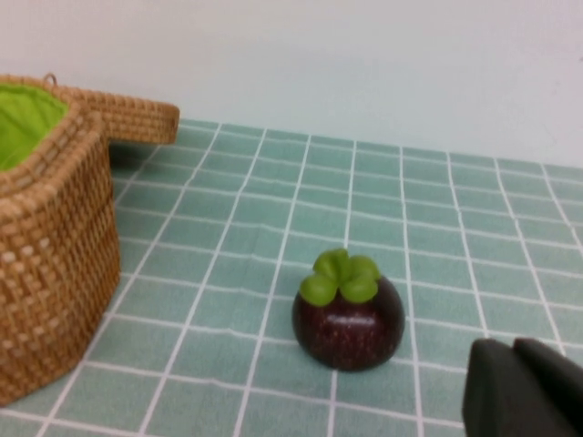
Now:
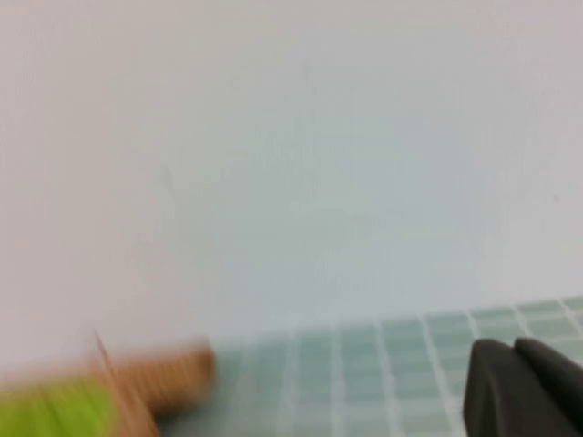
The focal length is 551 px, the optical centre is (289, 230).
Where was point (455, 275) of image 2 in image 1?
[449, 114]
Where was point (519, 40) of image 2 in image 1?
out of view
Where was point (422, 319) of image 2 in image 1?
[400, 152]
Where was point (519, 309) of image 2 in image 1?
[499, 164]
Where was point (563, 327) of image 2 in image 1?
[537, 189]
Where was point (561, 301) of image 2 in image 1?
[542, 167]
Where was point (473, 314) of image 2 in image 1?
[452, 159]
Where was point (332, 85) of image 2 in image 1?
out of view
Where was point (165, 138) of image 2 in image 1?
out of view
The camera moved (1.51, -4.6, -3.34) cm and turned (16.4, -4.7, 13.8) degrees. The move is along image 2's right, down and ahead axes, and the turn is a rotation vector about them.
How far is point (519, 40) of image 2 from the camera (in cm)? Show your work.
Same point in image 1: out of view, so can't triangulate
Estimated depth ≈ 49.6 cm
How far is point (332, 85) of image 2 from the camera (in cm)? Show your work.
Same point in image 1: out of view, so can't triangulate
Estimated depth ≈ 52.2 cm
